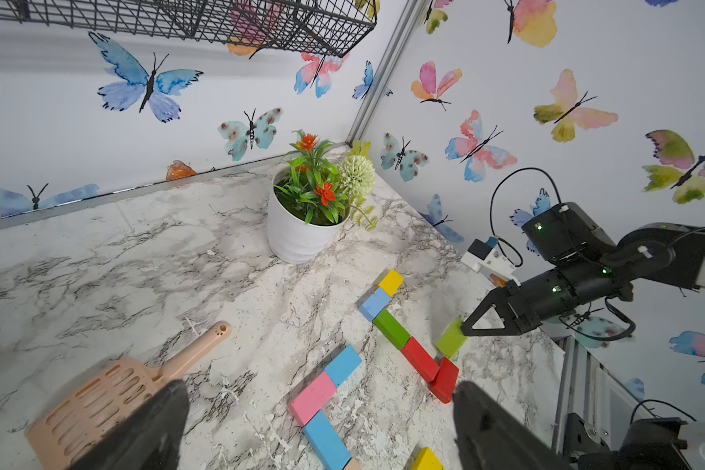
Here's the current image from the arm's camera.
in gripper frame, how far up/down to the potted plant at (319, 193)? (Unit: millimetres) Down: 30 millimetres
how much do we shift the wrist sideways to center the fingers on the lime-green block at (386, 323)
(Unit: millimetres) Right: 113 millimetres
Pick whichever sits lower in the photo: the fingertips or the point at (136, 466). The point at (136, 466)
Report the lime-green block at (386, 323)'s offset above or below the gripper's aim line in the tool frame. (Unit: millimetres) Down: 238 millimetres
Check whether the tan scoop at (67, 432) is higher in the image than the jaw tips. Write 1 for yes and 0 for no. 0
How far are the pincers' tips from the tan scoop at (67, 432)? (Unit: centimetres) 29.8 centimetres
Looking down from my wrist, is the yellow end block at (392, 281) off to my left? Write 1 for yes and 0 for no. 0
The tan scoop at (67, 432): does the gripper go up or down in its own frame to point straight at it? Down
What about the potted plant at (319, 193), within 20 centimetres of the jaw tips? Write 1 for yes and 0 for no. 0
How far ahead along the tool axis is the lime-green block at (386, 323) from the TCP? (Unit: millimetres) 281 millimetres
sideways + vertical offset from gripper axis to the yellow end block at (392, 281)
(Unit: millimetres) Right: 139 millimetres; down: 217 millimetres
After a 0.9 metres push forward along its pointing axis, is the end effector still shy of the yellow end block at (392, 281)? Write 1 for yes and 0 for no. 0
